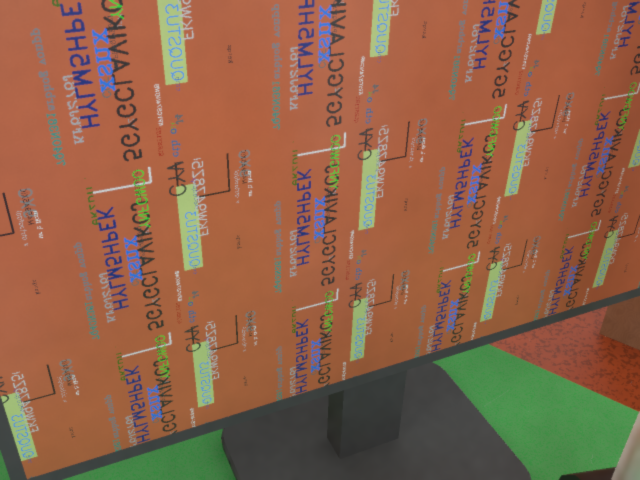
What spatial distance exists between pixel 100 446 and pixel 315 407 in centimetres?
22.4

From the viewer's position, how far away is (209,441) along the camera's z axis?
60.8 cm

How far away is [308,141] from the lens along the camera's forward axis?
39.7 centimetres

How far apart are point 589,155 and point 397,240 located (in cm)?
15.5

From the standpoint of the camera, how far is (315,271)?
45.0cm

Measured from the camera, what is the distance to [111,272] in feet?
1.273

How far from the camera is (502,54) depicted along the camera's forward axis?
422 mm

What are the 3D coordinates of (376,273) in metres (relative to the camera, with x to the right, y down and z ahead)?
(0.038, 0.022, 0.474)

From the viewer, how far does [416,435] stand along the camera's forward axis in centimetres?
60.6

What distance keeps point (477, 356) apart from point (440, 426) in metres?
0.112

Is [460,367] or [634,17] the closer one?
[634,17]

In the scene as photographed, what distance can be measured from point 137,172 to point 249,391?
0.613 feet

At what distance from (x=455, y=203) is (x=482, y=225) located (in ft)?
0.114

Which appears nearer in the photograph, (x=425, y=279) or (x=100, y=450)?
(x=100, y=450)

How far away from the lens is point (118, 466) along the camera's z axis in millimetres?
584

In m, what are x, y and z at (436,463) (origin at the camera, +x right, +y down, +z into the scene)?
(0.095, 0.182, 0.582)

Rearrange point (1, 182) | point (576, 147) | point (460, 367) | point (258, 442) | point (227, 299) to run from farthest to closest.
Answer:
point (460, 367), point (258, 442), point (576, 147), point (227, 299), point (1, 182)

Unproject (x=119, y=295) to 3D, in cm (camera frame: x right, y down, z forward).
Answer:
(-11.2, 3.1, 39.8)

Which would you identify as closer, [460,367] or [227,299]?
[227,299]

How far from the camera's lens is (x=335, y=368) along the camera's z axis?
19.96 inches

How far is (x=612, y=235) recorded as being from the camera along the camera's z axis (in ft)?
1.845

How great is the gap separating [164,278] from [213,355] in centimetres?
7.2

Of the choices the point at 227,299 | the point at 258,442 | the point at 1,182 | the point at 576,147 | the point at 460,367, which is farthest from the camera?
the point at 460,367
